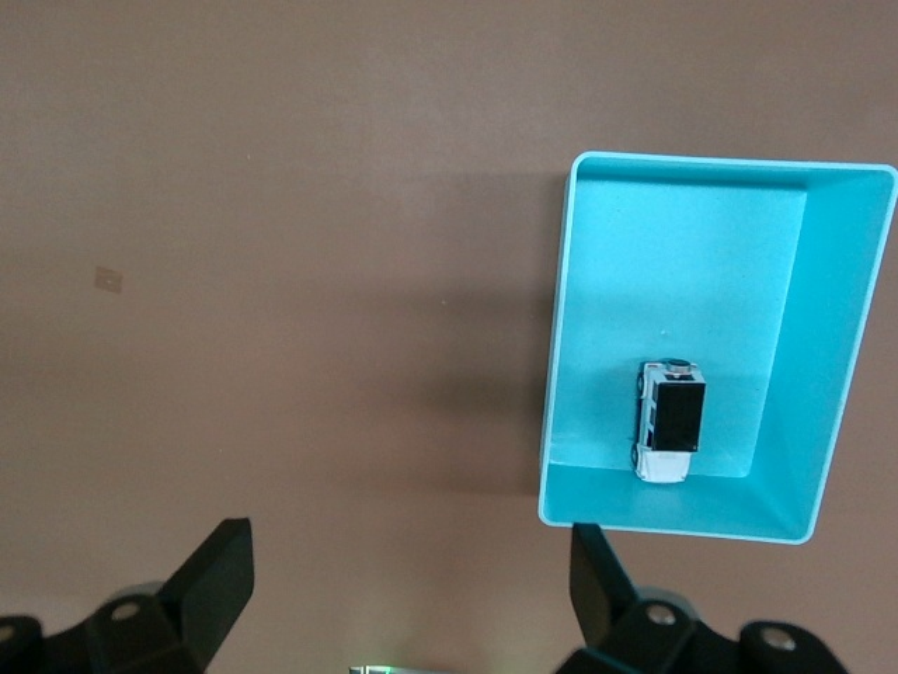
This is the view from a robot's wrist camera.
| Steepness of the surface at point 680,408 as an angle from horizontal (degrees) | 1° |
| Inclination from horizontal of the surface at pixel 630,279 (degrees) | 0° |
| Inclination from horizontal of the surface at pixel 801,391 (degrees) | 87° |
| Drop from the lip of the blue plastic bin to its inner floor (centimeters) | 9.7 centimeters |
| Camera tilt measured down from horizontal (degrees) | 76° |
